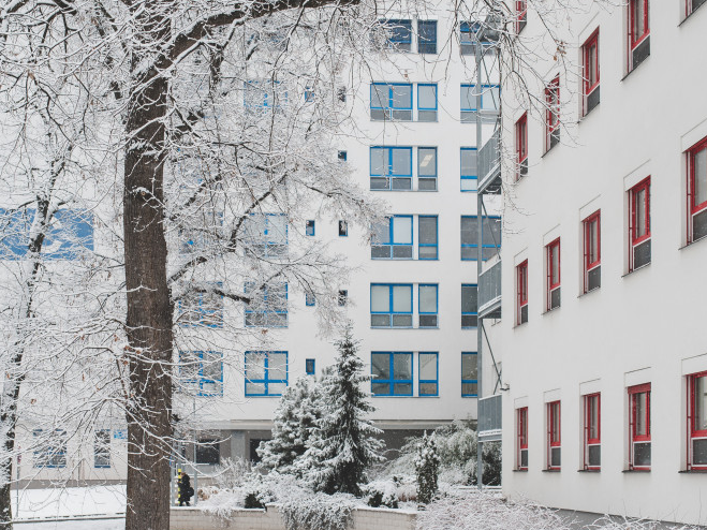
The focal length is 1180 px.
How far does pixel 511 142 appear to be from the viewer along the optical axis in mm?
26411

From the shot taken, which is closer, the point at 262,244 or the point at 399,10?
the point at 399,10

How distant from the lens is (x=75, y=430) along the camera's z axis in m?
13.5

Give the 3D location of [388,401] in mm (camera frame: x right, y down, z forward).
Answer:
(1430, 5531, 47696)

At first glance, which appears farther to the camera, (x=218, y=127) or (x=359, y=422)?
(x=359, y=422)

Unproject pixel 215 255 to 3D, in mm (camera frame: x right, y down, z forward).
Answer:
(-2183, -143, 18605)

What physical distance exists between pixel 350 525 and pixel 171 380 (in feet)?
39.1

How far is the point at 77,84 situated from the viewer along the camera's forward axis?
14.2m

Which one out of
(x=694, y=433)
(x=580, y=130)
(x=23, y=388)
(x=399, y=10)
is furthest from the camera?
(x=23, y=388)

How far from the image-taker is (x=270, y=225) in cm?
2389

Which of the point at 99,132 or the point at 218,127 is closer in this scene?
the point at 218,127

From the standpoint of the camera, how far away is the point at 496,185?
1166 inches

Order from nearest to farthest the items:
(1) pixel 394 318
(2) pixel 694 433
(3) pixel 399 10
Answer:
(3) pixel 399 10, (2) pixel 694 433, (1) pixel 394 318

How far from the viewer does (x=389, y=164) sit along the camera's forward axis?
48520 mm

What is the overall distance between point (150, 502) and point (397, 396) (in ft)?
112

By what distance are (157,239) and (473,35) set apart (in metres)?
5.00

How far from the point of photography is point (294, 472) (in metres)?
31.2

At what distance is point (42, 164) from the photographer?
28.1m

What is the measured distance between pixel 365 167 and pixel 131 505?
35324 millimetres

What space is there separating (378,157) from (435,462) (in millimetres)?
23556

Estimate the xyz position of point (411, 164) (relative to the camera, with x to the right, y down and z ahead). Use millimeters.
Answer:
(2369, -4103, 48437)

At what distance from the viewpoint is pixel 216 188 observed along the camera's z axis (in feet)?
52.7

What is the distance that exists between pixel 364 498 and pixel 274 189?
12.7 meters
